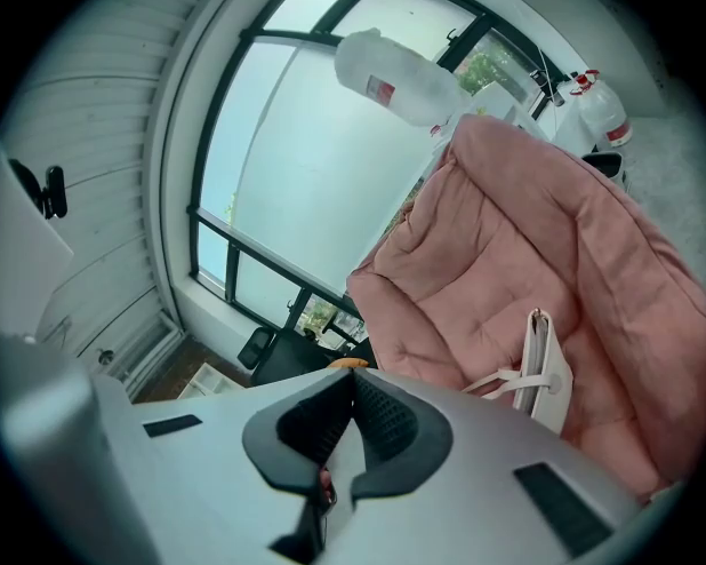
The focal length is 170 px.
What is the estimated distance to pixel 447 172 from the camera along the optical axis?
1.214ft

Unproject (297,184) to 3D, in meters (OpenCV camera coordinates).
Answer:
(-0.449, -0.793, 1.262)

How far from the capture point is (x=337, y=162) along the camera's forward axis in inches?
44.69

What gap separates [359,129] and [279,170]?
0.706 metres

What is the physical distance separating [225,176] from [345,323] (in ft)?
6.200

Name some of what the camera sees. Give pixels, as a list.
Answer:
- seat (521, 239)

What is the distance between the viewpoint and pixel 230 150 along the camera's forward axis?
1160 mm

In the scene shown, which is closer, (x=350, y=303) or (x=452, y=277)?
(x=452, y=277)

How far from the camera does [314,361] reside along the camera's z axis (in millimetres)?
1309

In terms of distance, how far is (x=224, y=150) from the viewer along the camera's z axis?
1.165 m

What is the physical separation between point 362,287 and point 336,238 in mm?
955

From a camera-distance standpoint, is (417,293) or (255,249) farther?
(255,249)

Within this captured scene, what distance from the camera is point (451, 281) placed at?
0.470 meters

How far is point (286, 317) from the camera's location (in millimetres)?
2054

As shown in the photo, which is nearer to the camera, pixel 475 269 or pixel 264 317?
pixel 475 269

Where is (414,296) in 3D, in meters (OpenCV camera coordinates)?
(0.196, 0.046, 0.534)

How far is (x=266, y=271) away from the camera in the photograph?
1720 millimetres

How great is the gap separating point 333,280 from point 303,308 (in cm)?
51.7
